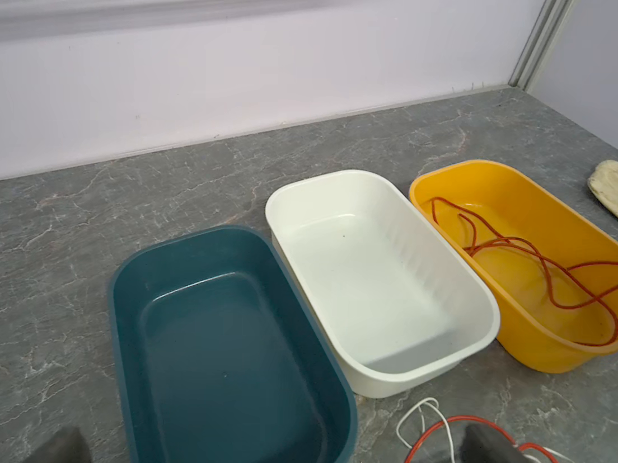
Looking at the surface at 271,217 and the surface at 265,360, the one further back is the surface at 271,217.
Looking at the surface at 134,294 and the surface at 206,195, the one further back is the surface at 206,195.
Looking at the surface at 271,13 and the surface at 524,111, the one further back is the surface at 524,111.
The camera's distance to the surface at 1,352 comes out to 345mm.
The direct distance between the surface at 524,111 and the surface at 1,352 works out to 884mm.
